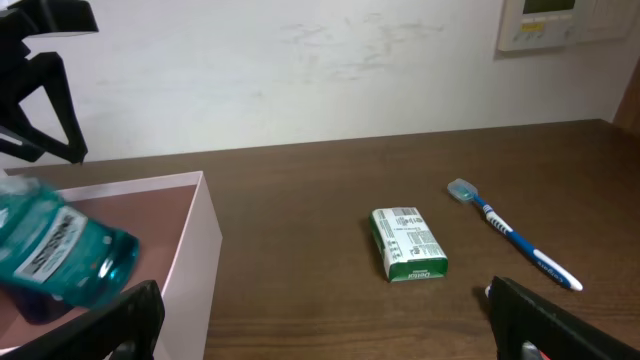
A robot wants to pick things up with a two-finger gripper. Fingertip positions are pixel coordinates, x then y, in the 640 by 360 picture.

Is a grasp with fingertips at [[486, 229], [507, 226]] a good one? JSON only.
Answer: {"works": true}

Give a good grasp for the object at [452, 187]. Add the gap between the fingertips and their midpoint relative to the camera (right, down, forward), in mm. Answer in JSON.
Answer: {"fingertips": [[471, 225], [505, 212]], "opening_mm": 54, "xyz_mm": [203, 47, 382]}

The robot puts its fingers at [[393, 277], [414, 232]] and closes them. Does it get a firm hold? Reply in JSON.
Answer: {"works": false, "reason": "too_narrow"}

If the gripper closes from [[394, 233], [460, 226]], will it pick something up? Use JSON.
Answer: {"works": false, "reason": "finger_hits_object"}

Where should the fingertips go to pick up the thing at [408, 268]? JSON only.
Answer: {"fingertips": [[361, 250], [442, 242]]}

